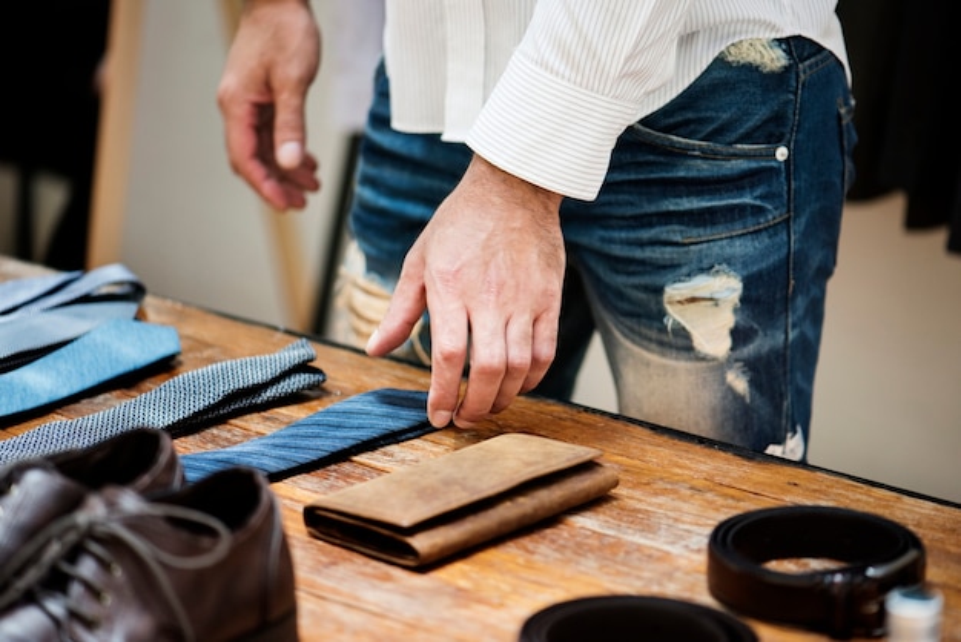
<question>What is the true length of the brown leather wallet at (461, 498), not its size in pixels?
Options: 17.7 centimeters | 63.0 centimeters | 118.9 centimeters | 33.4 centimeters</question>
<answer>17.7 centimeters</answer>
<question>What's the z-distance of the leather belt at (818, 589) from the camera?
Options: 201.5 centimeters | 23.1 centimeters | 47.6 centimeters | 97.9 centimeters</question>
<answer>97.9 centimeters</answer>
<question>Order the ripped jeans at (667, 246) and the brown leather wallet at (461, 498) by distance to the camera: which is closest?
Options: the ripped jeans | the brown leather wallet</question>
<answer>the brown leather wallet</answer>
